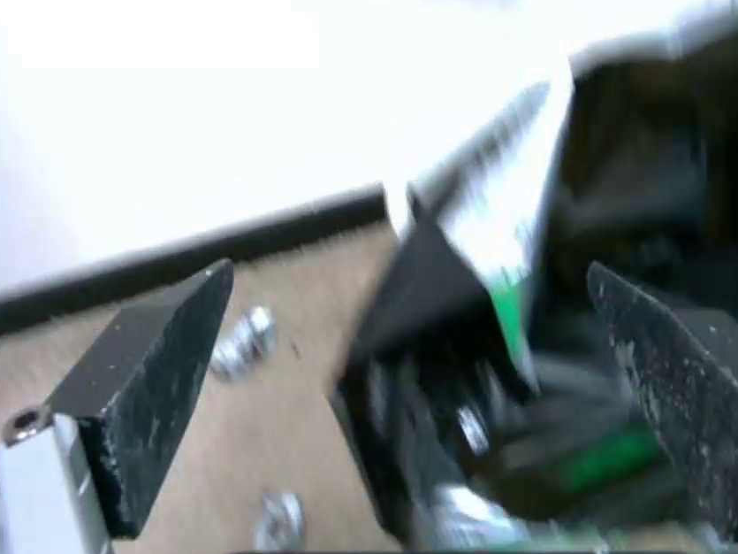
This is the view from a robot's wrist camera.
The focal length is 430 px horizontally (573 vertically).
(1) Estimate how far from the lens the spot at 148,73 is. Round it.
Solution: I'd estimate 49 cm.
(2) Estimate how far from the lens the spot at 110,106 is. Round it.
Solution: I'd estimate 50 cm.
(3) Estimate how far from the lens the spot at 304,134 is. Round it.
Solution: I'd estimate 59 cm.
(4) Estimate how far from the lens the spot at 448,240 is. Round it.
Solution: I'd estimate 17 cm.
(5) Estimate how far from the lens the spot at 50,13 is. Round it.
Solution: I'd estimate 44 cm.
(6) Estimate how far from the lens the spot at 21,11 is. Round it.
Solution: I'd estimate 43 cm.
